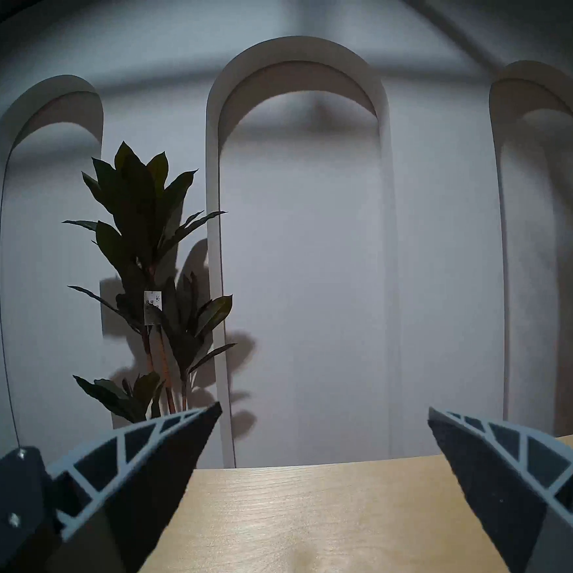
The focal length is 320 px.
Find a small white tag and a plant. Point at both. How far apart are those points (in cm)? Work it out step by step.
Small white tag: at (150, 296), depth ≈ 112.1 cm
Plant: at (130, 402), depth ≈ 102.9 cm
Offset across the image ≈ 37.1 cm
Depth offset = 112.1 - 102.9 = 9.2 cm
Total distance = √(offset across the image² + depth offset²) = √(37.1² + 9.2²) = 38.2 cm
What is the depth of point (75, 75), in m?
1.183
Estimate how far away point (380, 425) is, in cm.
157.4
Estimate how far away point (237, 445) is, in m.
1.542
